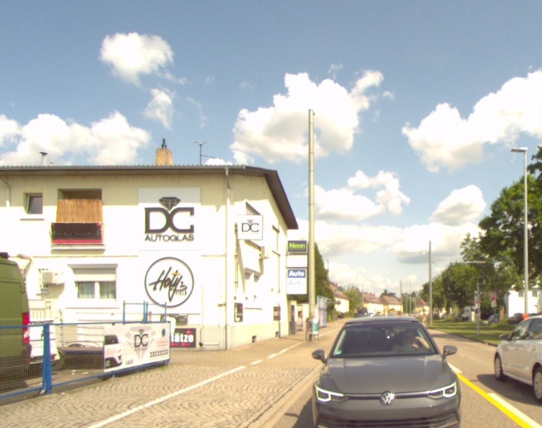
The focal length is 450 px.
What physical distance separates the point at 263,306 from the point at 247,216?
469 centimetres

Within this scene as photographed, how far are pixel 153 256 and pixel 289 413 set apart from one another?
13146mm

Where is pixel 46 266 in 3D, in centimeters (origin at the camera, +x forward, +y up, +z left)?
(2048, -231, 864)

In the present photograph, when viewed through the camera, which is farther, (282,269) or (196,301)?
(282,269)

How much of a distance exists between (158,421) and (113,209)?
569 inches

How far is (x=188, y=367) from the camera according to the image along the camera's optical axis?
1354 centimetres

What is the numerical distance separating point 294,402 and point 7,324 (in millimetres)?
5416

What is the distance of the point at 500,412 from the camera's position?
19.7ft

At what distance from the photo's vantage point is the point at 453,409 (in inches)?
172

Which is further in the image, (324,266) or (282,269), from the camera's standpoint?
(324,266)

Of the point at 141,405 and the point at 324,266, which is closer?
the point at 141,405

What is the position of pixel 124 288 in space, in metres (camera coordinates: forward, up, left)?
(19.61, -3.13, 5.63)

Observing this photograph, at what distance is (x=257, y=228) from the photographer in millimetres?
19001

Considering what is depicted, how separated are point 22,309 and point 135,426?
415cm

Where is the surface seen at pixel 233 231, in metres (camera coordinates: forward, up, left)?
(19.01, -0.78, 1.33)

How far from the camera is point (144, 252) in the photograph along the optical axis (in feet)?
64.4

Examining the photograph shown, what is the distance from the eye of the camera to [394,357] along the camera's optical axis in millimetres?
6296

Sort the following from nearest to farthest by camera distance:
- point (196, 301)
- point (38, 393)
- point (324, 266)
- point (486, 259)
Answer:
point (38, 393), point (196, 301), point (486, 259), point (324, 266)

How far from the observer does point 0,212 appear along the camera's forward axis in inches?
841

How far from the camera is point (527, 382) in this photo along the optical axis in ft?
20.8

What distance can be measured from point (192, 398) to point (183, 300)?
10.4 metres

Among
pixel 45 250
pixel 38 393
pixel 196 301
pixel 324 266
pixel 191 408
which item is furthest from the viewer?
pixel 324 266

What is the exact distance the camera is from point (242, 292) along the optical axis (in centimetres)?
1954
